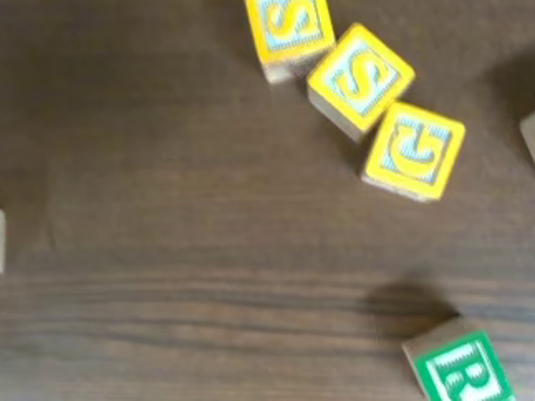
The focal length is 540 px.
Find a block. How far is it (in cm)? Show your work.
Position in the image: (361, 77)
Edge pixels: (326, 55), (386, 107)
Span in pixels = √((386 - 326)² + (107 - 55)²) = 79 px
Physical span ≈ 3.1 cm
Depth = focal length × physical span / span in pixels = 540 × 3.1 / 79 = 21.2 cm
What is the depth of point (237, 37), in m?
0.243
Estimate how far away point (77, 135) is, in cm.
25.1
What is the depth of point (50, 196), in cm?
25.3
